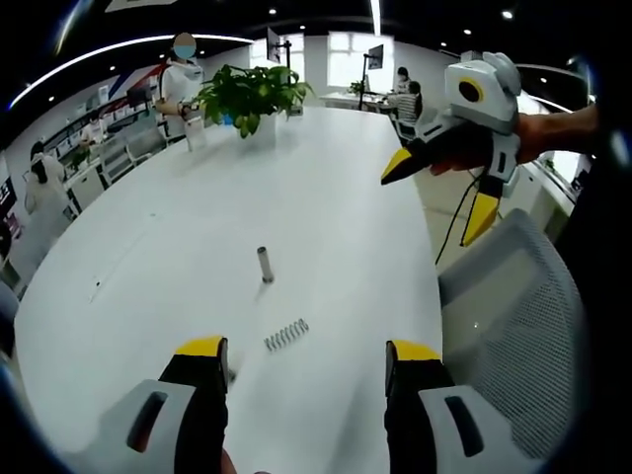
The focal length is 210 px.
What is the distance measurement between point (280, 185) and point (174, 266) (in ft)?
0.95

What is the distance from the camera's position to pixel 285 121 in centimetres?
101.0

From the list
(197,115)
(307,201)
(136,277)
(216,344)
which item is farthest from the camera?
(197,115)

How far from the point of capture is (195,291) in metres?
0.26

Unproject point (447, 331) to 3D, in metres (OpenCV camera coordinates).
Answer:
(0.204, 0.127, 0.244)

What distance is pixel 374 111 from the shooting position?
2.42 m

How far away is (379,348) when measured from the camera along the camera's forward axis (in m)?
0.21

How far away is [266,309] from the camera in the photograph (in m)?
0.25

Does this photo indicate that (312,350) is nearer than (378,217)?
Yes

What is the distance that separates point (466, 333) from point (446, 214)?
6.492ft

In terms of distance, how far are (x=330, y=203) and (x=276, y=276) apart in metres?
0.20

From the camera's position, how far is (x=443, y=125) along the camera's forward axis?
0.17 meters

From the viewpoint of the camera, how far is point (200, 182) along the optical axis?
497 millimetres

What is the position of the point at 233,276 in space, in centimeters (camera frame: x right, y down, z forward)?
(-11.0, 4.4, 28.0)

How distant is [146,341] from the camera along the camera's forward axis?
0.20m

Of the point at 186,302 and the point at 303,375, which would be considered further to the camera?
the point at 186,302

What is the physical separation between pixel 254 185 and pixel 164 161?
0.59 meters
